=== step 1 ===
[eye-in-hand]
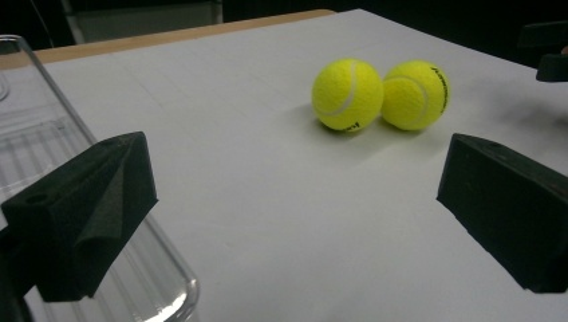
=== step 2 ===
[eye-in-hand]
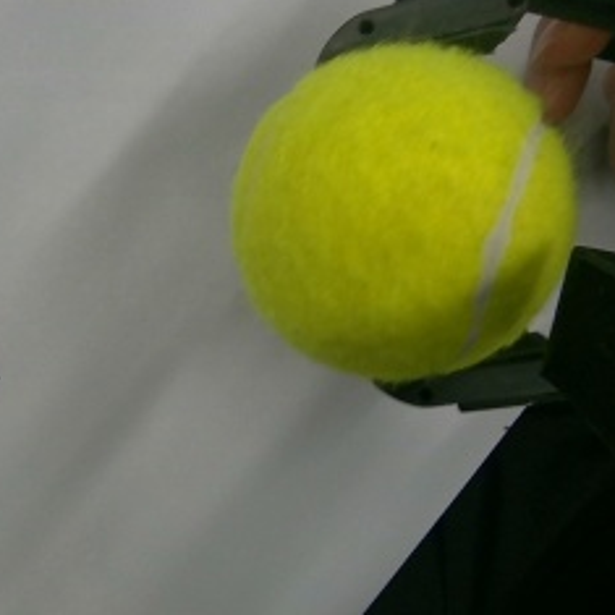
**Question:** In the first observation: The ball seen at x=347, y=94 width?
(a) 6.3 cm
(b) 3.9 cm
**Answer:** a

